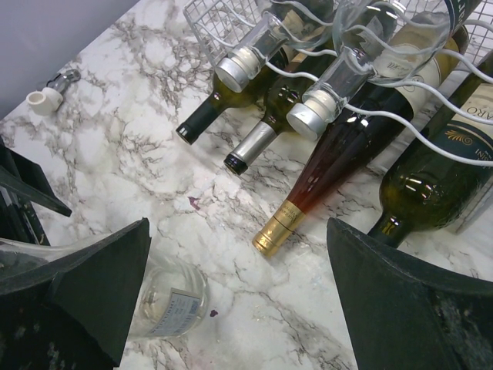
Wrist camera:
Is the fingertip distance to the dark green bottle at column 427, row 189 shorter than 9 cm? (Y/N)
N
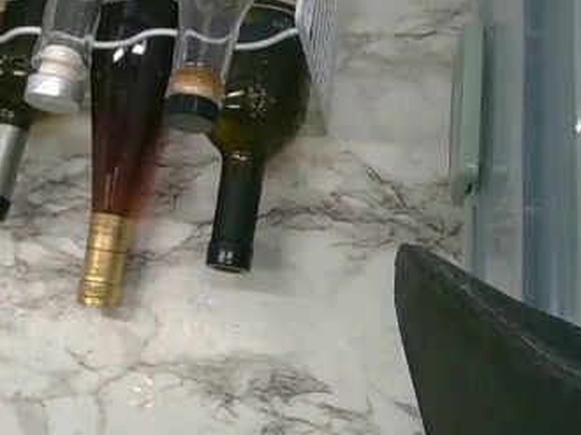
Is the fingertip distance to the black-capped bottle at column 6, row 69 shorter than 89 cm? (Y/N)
Y
